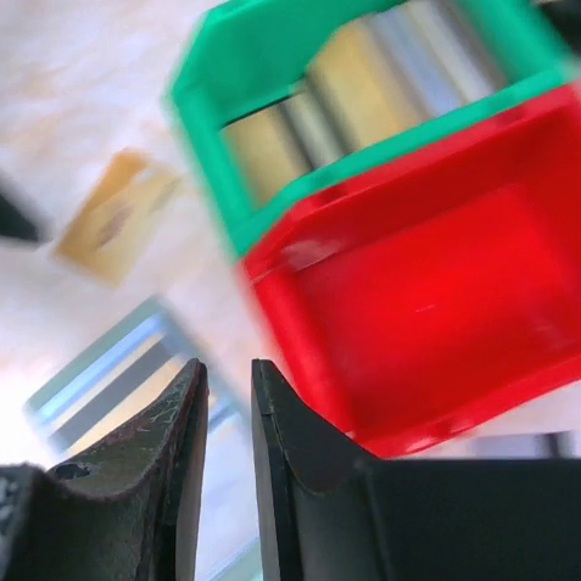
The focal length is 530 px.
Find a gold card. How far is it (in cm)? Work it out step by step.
Location: (110, 230)
Edge pixels: (86, 270), (152, 162)
Size in the image = √((152 − 86)² + (270 − 162)²) = 127 px
Physical size ≈ 8.4 cm
Depth = focal length × physical size ÷ size in the image = 530 × 8.4 ÷ 127 = 35.1 cm
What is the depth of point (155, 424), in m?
0.096
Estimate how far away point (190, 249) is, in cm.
33.3
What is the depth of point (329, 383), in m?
0.261
